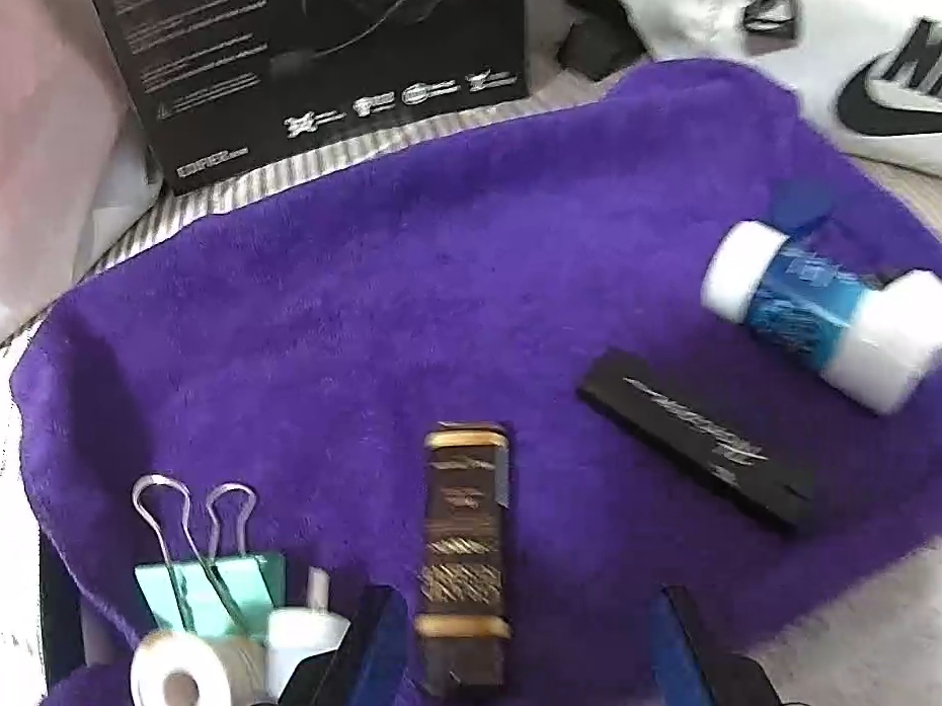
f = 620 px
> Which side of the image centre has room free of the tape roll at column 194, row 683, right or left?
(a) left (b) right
(b) right
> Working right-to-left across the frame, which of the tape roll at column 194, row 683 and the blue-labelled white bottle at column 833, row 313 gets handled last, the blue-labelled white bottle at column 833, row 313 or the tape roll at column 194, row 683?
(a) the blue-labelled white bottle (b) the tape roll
(b) the tape roll
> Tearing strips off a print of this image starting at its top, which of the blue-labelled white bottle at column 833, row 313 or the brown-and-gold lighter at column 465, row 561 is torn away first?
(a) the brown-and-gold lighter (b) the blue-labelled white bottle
(b) the blue-labelled white bottle
